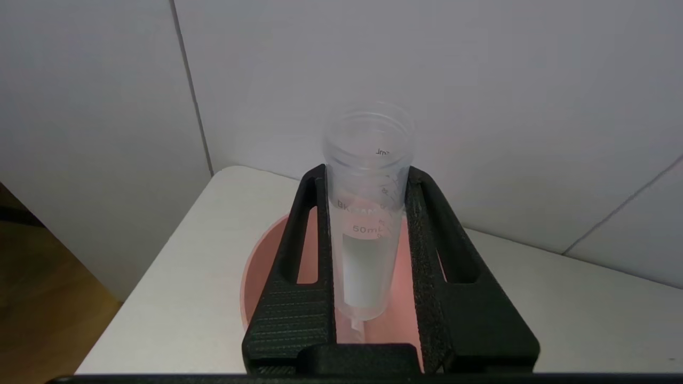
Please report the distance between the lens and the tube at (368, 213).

0.119 m

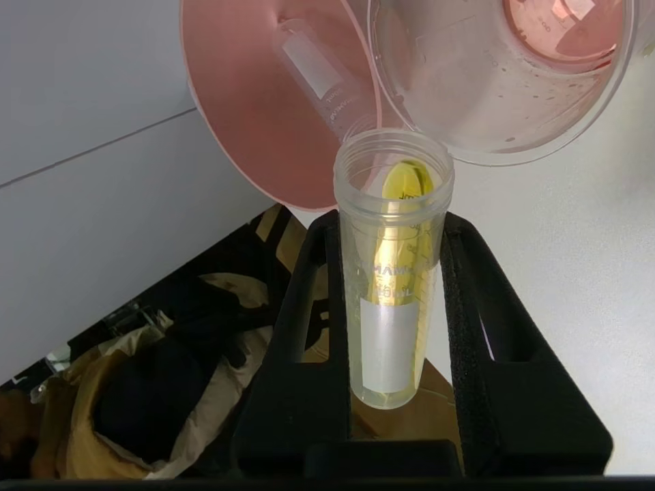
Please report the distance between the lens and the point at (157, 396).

0.906 m

